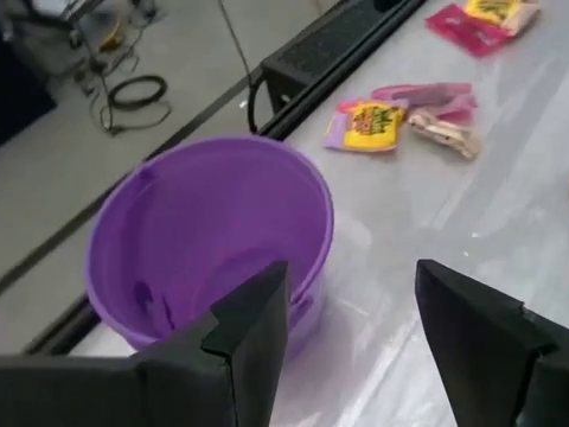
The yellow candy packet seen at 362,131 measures 0.08 m across.
